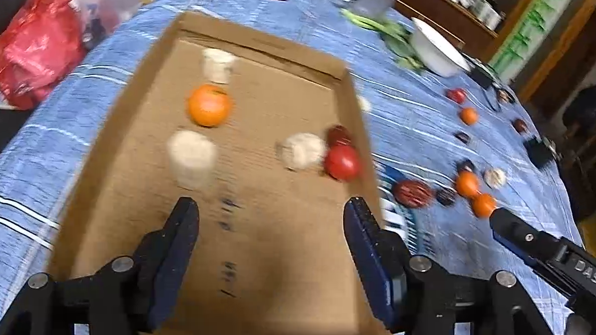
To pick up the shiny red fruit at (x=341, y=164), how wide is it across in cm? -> around 3.1 centimetres
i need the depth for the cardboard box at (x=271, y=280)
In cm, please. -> around 18.7 centimetres
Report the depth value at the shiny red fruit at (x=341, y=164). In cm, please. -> around 25.8 centimetres
